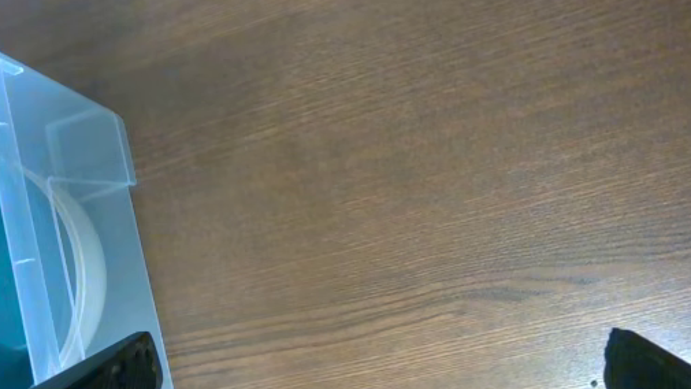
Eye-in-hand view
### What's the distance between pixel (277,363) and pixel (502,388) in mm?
176 millimeters

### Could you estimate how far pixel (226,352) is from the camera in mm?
370 millimeters

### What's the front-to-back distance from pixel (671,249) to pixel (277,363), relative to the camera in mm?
55 millimeters

